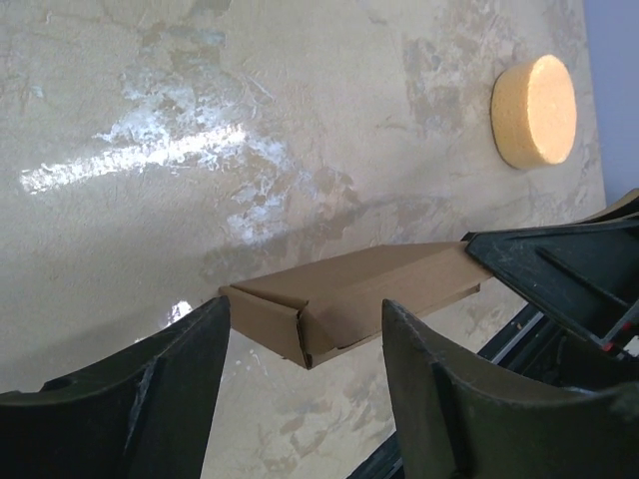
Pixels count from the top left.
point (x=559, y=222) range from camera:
49.0 centimeters
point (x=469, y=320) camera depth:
37.6 centimeters
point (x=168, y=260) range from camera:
20.8 centimeters
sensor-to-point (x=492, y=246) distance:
21.3 centimeters
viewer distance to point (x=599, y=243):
20.2 centimeters
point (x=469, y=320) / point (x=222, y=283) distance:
25.5 centimeters
